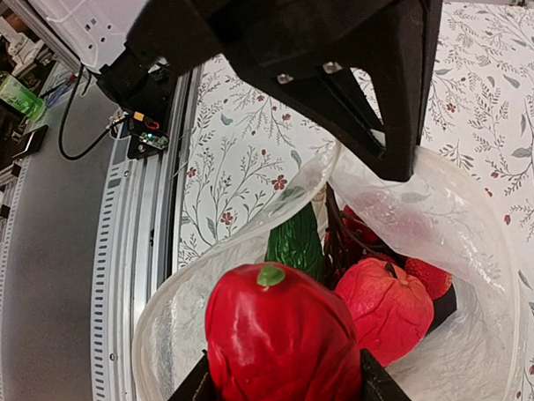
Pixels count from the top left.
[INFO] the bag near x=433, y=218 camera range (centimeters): 11
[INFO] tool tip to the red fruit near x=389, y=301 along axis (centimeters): 5
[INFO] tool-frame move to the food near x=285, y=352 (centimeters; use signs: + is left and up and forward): [+0, +2, -1]
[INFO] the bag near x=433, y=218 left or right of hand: right
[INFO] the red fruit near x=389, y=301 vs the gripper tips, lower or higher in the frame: higher
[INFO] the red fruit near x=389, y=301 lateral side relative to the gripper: right
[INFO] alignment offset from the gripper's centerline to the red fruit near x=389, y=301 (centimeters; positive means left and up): [-6, -2]
